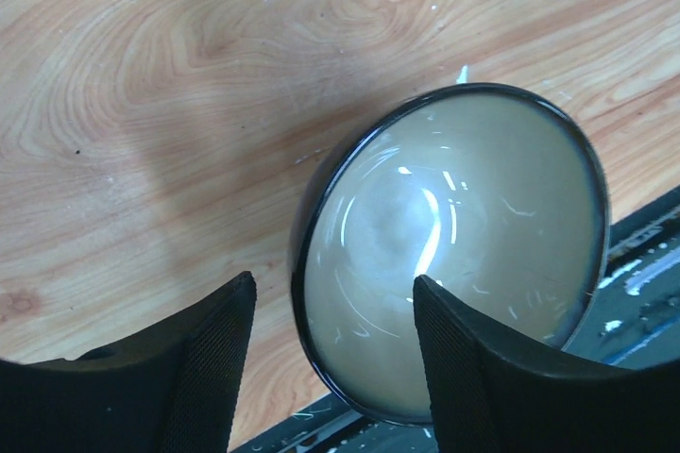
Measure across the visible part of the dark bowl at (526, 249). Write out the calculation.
True size ≈ 12.1 cm
Opposite edges: (299, 331), (597, 158)
Apparent size = √((597 - 299)² + (331 - 158)²) = 345 px
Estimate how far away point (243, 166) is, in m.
0.173
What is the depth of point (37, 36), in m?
0.140
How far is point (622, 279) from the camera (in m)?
0.264
